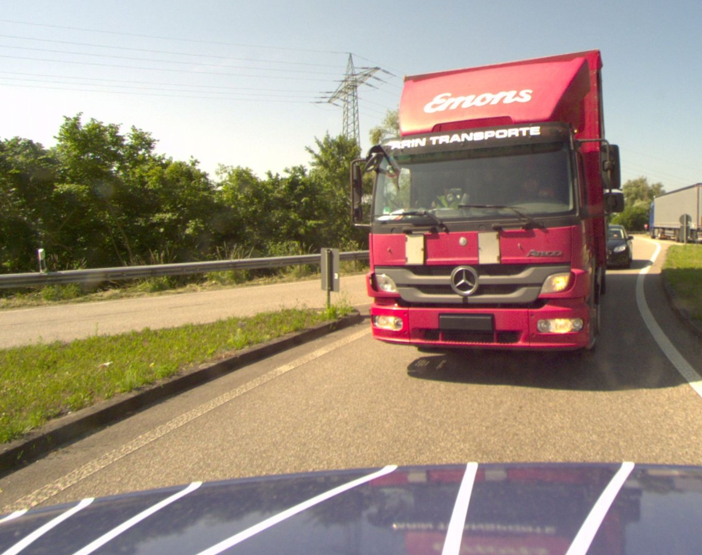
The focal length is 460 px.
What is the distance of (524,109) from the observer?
4.24m

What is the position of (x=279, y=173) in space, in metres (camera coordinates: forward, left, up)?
(26.37, 3.41, 5.62)

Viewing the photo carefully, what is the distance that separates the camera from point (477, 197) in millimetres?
5377

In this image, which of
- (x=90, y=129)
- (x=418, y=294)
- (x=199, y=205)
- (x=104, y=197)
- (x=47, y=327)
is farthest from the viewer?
(x=199, y=205)

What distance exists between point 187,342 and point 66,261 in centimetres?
1680

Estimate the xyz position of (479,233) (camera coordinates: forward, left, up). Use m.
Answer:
(4.07, -1.20, 0.40)

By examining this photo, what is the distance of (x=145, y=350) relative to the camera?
24.0 feet

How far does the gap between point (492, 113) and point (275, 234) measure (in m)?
19.7

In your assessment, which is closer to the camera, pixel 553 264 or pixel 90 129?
pixel 553 264

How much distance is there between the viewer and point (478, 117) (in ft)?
14.6

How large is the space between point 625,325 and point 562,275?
387 centimetres

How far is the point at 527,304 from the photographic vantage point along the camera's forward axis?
12.5ft

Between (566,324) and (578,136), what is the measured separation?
86.2 inches

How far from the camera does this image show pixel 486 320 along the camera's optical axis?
13.4 feet

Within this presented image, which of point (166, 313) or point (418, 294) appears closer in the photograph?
point (418, 294)

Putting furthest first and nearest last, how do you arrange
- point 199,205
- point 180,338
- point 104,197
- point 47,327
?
point 199,205 > point 104,197 > point 47,327 > point 180,338

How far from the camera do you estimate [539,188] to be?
486 cm

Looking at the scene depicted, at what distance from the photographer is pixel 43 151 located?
19.5m

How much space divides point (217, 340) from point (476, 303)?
457 centimetres

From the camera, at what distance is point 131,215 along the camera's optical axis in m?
22.5

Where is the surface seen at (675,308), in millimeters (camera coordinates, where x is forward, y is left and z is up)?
(6888, -5595, -595)

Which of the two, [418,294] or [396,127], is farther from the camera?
[396,127]

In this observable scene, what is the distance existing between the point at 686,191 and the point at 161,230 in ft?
103
